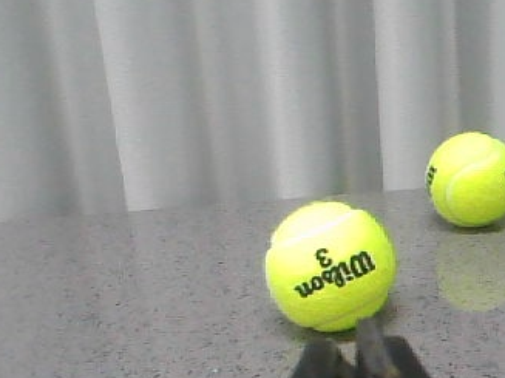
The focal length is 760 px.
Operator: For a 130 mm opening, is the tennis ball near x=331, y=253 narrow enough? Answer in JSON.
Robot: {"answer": true}
